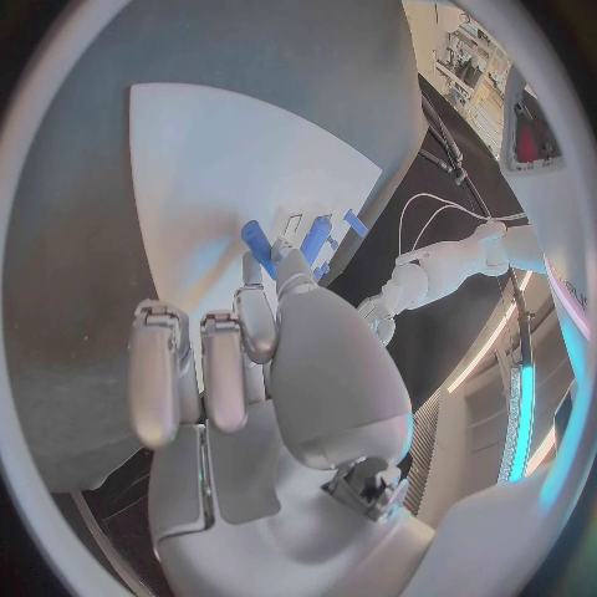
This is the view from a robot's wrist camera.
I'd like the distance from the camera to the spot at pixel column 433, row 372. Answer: 33.0 inches
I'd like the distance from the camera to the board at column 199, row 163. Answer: 2.7 inches
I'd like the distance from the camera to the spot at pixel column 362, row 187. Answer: 10.1 inches
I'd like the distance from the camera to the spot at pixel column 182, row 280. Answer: 4.3 inches
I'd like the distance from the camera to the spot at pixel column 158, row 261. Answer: 3.3 inches
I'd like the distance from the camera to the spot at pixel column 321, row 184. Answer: 6.5 inches
